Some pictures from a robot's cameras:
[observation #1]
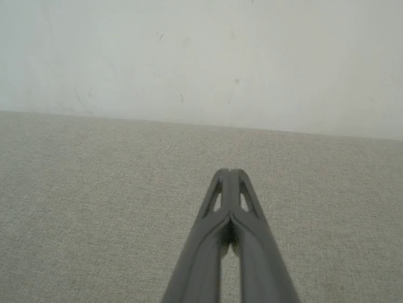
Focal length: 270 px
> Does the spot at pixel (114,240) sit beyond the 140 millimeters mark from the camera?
Yes
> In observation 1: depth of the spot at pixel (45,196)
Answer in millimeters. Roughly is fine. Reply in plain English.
The estimated depth of the spot at pixel (45,196) from the camera is 328 millimeters.
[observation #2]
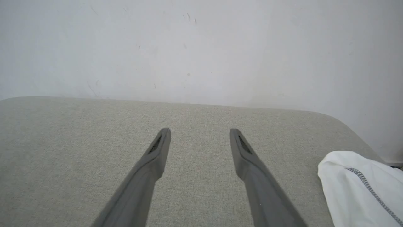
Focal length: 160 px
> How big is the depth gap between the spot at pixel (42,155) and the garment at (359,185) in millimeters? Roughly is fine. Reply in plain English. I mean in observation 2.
The distance from the camera to the spot at pixel (42,155) exceeds that to the garment at (359,185) by 85 millimeters.
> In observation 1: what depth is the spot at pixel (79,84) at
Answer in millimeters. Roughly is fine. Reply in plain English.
The depth of the spot at pixel (79,84) is 664 millimeters.
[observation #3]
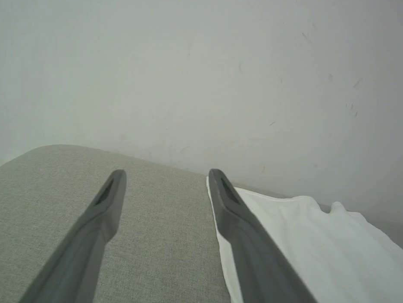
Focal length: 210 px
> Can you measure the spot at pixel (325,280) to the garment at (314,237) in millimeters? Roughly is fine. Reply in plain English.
From the spot at pixel (325,280) to the garment at (314,237) it is 75 millimeters.
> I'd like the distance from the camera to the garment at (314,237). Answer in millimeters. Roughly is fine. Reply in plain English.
Relative to the camera, the garment at (314,237) sits at a depth of 342 millimeters.
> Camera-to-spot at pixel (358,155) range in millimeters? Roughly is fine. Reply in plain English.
The photo places the spot at pixel (358,155) at a depth of 594 millimeters.
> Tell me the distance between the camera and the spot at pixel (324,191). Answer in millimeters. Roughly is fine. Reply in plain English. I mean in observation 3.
The spot at pixel (324,191) lies at roughly 644 millimeters from the camera.
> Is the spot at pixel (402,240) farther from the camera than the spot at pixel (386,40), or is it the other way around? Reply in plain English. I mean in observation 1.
Of the spot at pixel (402,240) and the spot at pixel (386,40), the one farther from the camera is the spot at pixel (386,40).
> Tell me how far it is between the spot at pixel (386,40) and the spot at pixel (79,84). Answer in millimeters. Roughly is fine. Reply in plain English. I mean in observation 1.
The straight-line distance between the spot at pixel (386,40) and the spot at pixel (79,84) is 658 millimeters.
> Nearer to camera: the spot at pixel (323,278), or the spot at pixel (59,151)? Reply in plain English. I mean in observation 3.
Of the spot at pixel (323,278) and the spot at pixel (59,151), nearest the camera position is the spot at pixel (323,278).
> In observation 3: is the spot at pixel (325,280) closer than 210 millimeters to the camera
No
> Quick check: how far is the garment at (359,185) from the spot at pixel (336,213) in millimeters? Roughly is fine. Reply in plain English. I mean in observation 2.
The garment at (359,185) and the spot at pixel (336,213) sit about 43 millimeters from each other.
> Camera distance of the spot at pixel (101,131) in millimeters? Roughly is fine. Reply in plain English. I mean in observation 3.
Measured from the camera, the spot at pixel (101,131) is 589 millimeters away.
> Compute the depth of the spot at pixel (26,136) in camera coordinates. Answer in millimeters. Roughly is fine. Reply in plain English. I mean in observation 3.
The photo places the spot at pixel (26,136) at a depth of 604 millimeters.
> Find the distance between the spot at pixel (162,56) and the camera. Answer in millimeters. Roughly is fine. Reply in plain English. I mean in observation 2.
The camera is separated from the spot at pixel (162,56) by 495 millimeters.
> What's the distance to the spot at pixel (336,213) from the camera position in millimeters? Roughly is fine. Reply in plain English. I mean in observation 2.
Seen from the camera, the spot at pixel (336,213) lies at a depth of 180 millimeters.
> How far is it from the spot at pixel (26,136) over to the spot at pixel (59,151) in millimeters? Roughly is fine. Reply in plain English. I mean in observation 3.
The estimated distance from the spot at pixel (59,151) to the spot at pixel (26,136) is 319 millimeters.
